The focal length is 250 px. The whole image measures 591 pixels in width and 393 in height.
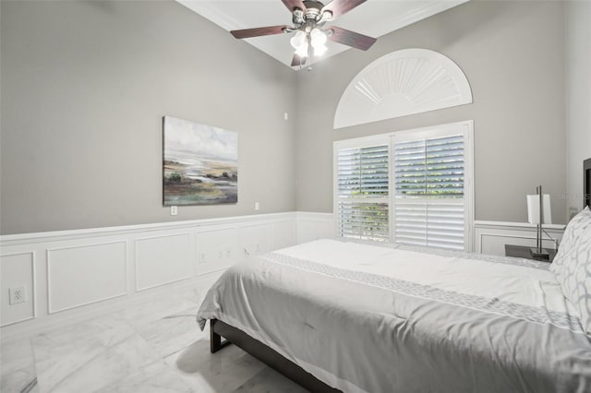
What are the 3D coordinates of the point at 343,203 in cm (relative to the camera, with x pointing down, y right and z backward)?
(11, 76, -397)

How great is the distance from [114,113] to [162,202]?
3.32 feet

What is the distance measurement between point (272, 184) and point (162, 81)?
2.07 meters

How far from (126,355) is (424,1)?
4.61 metres

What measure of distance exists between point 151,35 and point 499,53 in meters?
3.78

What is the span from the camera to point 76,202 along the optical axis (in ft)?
7.50

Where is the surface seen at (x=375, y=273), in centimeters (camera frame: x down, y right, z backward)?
(49, 51, -162)

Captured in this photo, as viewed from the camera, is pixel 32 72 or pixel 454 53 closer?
pixel 32 72

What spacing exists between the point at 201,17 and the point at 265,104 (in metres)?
1.38

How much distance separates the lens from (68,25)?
2.23 metres

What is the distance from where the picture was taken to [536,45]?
100.0 inches

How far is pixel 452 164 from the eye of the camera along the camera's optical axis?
9.80 feet

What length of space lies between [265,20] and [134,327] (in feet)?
12.6

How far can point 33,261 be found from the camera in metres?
2.08

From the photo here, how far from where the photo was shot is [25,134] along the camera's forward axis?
6.68ft

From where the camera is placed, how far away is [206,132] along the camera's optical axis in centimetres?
325

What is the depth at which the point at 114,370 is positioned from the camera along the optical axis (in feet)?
5.51

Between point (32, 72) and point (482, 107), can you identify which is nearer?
point (32, 72)

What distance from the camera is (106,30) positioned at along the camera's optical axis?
2443mm

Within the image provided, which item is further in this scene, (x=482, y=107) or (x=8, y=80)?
(x=482, y=107)

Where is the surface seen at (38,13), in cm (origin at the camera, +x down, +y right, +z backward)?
(-151, -212, -208)

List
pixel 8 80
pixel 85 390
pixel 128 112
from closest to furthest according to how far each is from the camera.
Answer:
pixel 85 390 → pixel 8 80 → pixel 128 112

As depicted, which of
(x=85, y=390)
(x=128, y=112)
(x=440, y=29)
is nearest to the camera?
(x=85, y=390)
